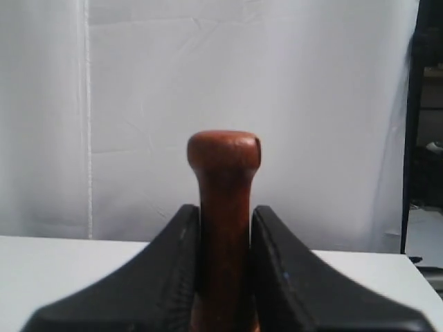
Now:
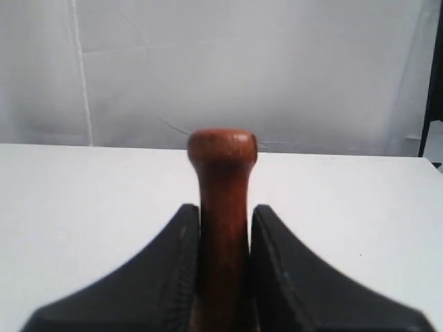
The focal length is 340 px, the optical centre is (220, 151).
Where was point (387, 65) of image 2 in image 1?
[362, 168]
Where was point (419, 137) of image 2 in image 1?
[398, 233]
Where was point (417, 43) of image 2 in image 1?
[386, 150]
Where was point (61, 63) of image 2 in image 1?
[70, 163]
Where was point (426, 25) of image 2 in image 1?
[393, 136]
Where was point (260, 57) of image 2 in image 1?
hidden
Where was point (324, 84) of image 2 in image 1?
[308, 183]
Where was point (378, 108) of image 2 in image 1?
[359, 206]
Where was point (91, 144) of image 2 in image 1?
[90, 237]
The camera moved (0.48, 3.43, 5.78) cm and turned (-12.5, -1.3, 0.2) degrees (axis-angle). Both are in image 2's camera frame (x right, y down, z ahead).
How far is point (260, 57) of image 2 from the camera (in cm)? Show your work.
Match in image 1: hidden, so can't triangulate
Depth ≈ 59.2 cm
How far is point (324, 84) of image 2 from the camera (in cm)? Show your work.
Match in image 1: (308, 183)
Lens distortion: small
With the camera's turn undone = (308, 183) rotated by (12.5, 1.3, -0.2) degrees = (317, 108)
Disparity in y = 108 - 84 = 24 px
Pixels from centre = 108 - 151 = -43 px
Depth = (focal length · move down - pixels from centre · move ahead) / disparity = (340 · 3.43 - (-43) · 5.78) / 24 = (1166.2 - (-248.54)) / 24 = 1414.74 / 24 = 58.9 cm
